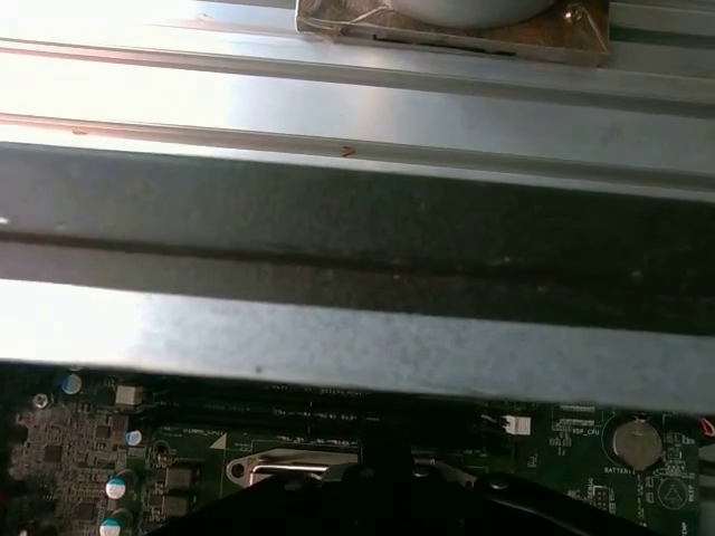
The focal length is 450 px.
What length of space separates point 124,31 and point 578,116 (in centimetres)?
23.9

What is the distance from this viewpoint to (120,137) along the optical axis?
0.220 metres

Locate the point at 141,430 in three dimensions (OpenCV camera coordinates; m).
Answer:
(-0.083, 0.061, 0.171)

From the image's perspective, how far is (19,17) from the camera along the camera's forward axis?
0.226 metres

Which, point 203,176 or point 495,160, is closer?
point 203,176

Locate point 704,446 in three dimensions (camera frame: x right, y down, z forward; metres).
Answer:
(0.147, 0.073, 0.184)

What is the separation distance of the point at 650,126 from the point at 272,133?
196 mm

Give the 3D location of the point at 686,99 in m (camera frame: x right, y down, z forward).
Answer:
(0.175, -0.091, 0.231)

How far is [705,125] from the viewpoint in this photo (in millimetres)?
230

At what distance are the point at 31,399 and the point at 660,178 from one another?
0.309 meters

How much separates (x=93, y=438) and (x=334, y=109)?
18.4 cm

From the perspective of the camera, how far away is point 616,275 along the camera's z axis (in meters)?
0.038

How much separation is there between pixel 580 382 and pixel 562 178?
0.213 meters

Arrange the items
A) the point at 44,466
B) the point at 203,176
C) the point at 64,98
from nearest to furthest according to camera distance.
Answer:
the point at 203,176 < the point at 44,466 < the point at 64,98

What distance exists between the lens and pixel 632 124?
228mm

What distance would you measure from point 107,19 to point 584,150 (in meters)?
0.255

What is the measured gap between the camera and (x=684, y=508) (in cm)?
18.0

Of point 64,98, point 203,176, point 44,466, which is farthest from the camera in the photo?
point 64,98

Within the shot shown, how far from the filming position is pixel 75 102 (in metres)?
0.221

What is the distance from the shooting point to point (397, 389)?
0.037m

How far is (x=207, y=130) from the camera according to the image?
0.222m
